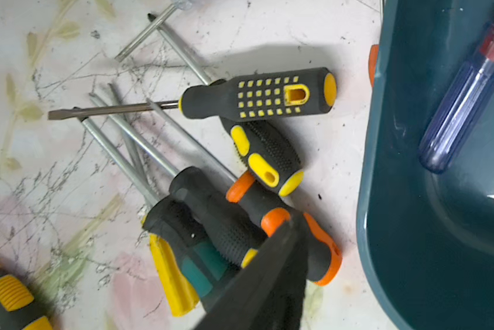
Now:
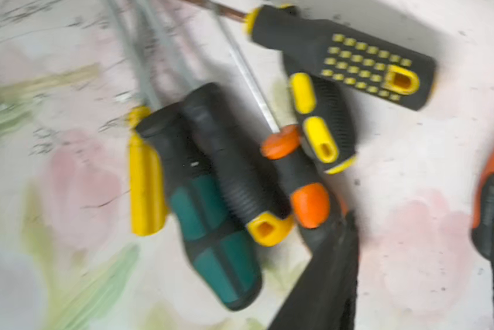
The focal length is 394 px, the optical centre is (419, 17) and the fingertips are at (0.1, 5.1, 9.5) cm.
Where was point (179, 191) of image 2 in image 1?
[185, 261]
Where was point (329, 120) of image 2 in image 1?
[265, 151]
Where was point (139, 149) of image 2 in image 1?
[156, 244]
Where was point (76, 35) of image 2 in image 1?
[99, 179]
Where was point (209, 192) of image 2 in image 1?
[208, 253]
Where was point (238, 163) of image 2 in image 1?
[220, 219]
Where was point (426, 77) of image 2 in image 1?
[316, 83]
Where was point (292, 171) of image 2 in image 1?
[253, 205]
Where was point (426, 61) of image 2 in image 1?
[315, 72]
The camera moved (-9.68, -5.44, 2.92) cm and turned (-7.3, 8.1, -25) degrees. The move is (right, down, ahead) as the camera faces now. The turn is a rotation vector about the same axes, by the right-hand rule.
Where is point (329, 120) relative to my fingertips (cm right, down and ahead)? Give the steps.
Match in image 1: (265, 151)
Lens distortion: small
Without the rotation = (265, 151) rotated by (7.3, -8.1, 25) degrees = (168, 14)
Parallax in x = 168 − 329 = -161 px
Pixels from centre = 168 − 419 = -251 px
Depth = (focal length × move right − pixels from centre × move ahead) ÷ parallax = (394 × (-9.68) − (-251) × 2.92) ÷ (-161) = (-3813.92 − (-732.92)) ÷ (-161) = -3081 ÷ (-161) = 19.1 cm
Right of the camera ≈ -4.4 cm
Down from the camera ≈ 4.7 cm
From the fingertips = (right, down, depth) − fingertips = (-4.4, 4.7, 19.1) − (0.1, 5.1, 9.5) = (-4.5, -0.4, 9.6) cm
If I closed now, would that point be between the fingertips? no
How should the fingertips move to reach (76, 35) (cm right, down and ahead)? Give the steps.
Match in image 1: (99, 179)
Lens distortion: small
Without the rotation = (99, 179) rotated by (7.3, -8.1, 25) degrees = (-31, -35)
Parallax in x = -31 − 76 = -107 px
Pixels from centre = -31 − 419 = -450 px
Depth = (focal length × move right − pixels from centre × move ahead) ÷ parallax = (394 × (-9.68) − (-450) × 2.92) ÷ (-107) = (-3813.92 − (-1314)) ÷ (-107) = -2499.92 ÷ (-107) = 23.4 cm
Right of the camera = (x − centre x) × depth ÷ focal length = (76 − 419) × 23.4 ÷ 394 = -20.4 cm
Down from the camera = (y − centre y) × depth ÷ focal length = (35 − 17) × 23.4 ÷ 394 = 1.1 cm
From the fingertips = (right, down, depth) − fingertips = (-20.4, 1.1, 23.4) − (0.1, 5.1, 9.5) = (-20.5, -4.0, 13.9) cm
If I closed now, would that point be between the fingertips? no
